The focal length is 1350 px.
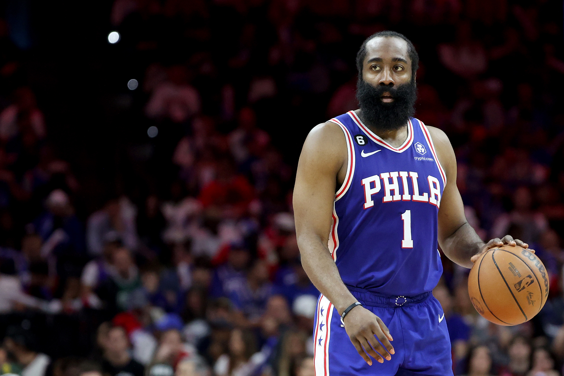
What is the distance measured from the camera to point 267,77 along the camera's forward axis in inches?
831

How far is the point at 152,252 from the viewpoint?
17.0 meters

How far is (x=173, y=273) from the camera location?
15.3m

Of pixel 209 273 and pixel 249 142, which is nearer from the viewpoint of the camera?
pixel 209 273

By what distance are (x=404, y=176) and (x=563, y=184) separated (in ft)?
41.5

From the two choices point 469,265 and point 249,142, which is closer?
point 469,265

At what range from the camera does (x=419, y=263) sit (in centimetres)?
574

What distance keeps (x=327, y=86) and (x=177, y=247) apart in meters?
5.25

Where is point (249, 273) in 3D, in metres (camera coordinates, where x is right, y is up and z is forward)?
(-0.37, -0.97, 15.40)

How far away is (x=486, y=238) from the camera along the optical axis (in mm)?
16625

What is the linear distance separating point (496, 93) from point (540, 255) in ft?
17.4

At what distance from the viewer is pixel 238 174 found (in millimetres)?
19172

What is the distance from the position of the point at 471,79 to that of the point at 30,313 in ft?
30.7

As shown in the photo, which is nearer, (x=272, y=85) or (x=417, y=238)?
(x=417, y=238)

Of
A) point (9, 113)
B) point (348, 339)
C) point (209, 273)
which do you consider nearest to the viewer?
point (348, 339)

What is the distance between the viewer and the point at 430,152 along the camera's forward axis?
619 cm

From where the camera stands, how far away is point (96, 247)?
17.1 meters

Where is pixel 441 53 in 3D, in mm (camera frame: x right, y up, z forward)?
(2427, 2038, 20531)

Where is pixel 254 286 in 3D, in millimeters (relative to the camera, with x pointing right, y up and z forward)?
(-311, -1102, 15172)

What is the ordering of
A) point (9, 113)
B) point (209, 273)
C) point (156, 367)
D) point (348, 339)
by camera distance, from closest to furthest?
point (348, 339) → point (156, 367) → point (209, 273) → point (9, 113)

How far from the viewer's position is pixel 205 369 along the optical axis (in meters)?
12.0

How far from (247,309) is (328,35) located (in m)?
7.72

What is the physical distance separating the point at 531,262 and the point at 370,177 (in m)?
0.76
